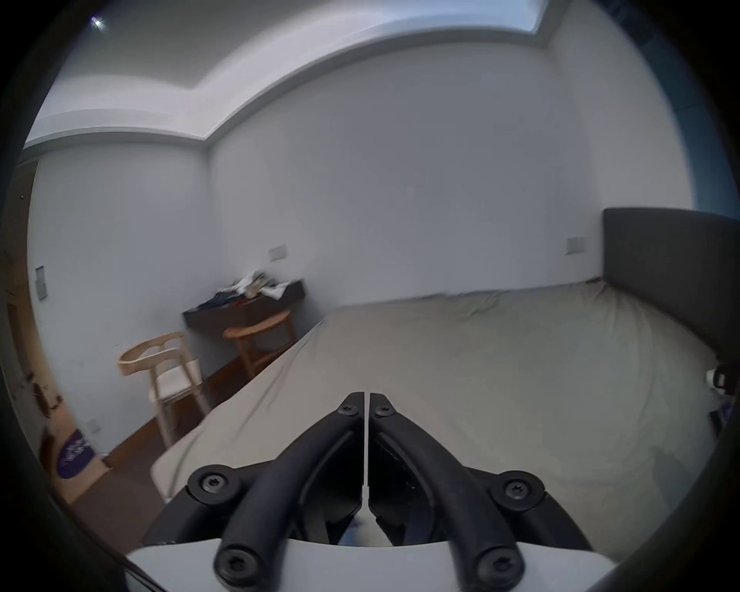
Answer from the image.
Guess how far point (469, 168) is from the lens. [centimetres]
112.6 cm
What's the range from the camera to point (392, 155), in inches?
48.8 in
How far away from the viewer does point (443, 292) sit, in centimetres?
142.0 cm
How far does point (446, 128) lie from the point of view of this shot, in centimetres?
107.9 cm
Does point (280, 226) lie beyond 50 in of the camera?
yes
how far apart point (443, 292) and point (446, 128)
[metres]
1.097 m
